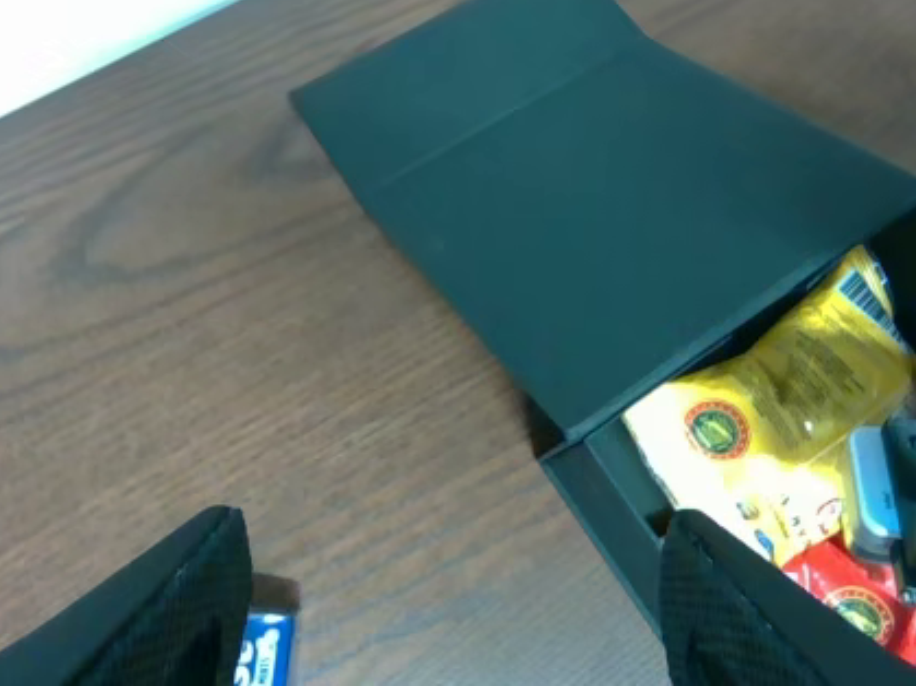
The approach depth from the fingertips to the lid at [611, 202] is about 257 millimetres.
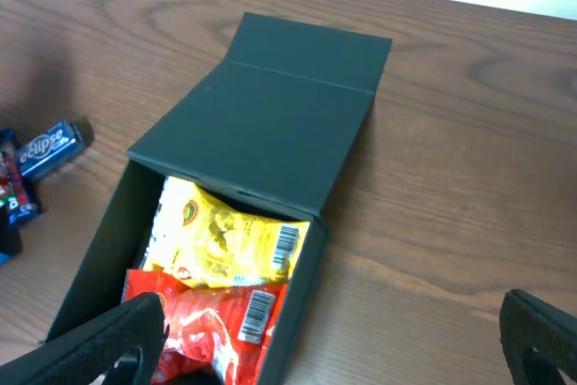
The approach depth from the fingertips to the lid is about 271 millimetres.
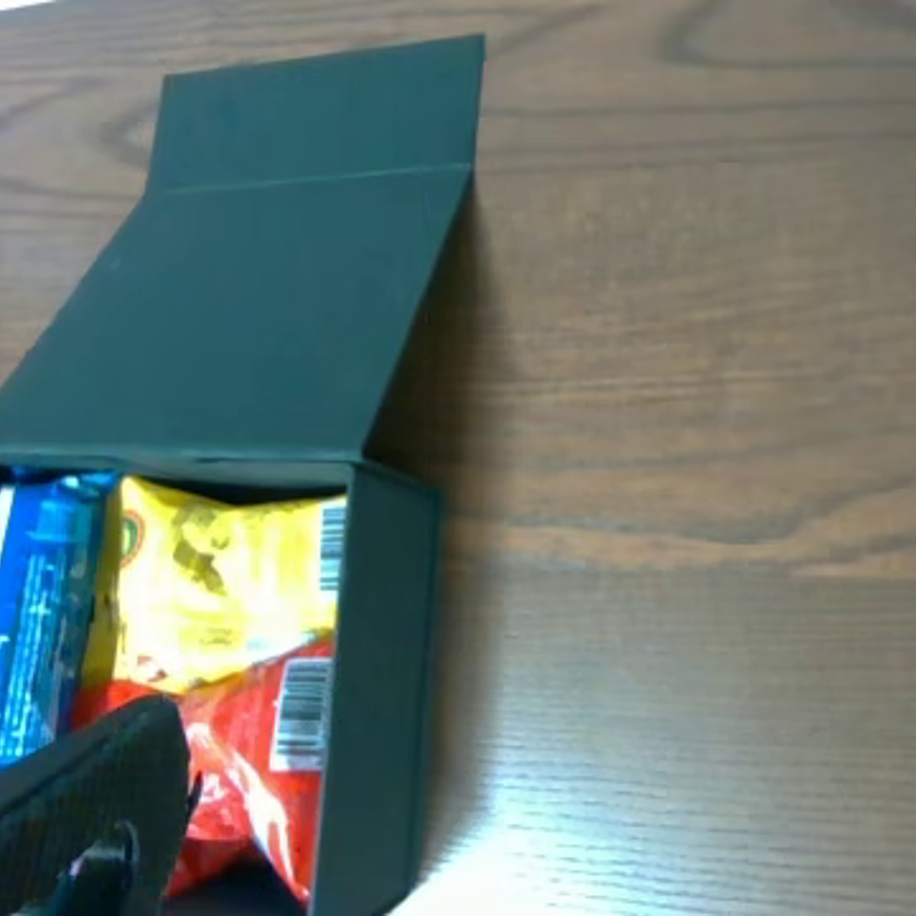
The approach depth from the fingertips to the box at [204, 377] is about 264 millimetres.
